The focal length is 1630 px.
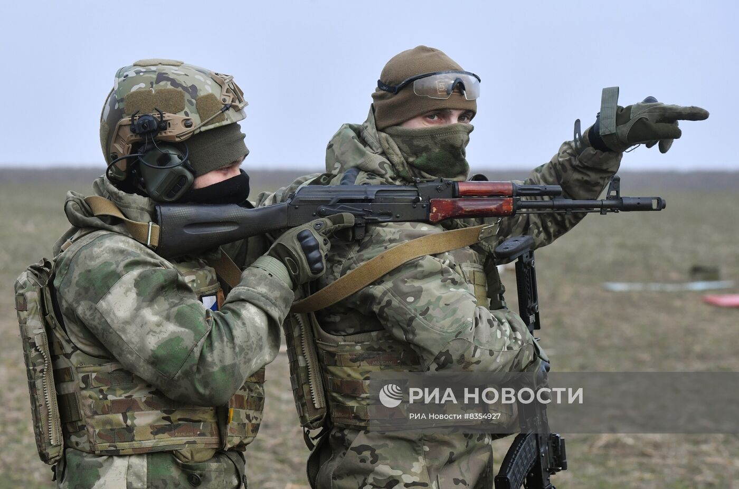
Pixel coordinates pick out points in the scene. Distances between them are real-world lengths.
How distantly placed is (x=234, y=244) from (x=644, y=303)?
22.9 metres

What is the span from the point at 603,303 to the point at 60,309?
79.6 ft

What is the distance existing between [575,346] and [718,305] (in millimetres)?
6515

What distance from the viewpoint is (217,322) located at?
6.86 meters

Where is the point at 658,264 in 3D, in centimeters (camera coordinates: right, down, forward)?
(698, 47, 3941)

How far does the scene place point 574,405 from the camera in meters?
19.4

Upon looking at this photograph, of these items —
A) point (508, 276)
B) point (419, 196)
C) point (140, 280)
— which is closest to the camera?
point (140, 280)

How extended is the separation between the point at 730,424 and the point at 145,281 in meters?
11.9

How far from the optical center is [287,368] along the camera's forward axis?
21937 millimetres

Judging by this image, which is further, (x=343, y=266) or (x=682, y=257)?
(x=682, y=257)

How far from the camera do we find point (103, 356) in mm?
7039

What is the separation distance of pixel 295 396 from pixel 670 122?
2.43m

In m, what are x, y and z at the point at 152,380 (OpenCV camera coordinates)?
(-0.90, 0.57, 6.79)

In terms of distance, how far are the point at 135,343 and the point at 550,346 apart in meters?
17.8

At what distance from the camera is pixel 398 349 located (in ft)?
25.6

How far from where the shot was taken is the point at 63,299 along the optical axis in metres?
6.92

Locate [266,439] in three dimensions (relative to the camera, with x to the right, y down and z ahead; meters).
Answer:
(-1.04, 1.95, 16.36)

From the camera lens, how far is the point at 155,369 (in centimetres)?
673

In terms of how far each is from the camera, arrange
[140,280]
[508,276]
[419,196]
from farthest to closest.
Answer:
1. [508,276]
2. [419,196]
3. [140,280]

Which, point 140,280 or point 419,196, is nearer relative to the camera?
point 140,280

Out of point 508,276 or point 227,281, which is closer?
point 227,281

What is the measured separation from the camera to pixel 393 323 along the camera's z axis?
24.4 feet

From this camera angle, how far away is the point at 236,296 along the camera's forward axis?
7.02m
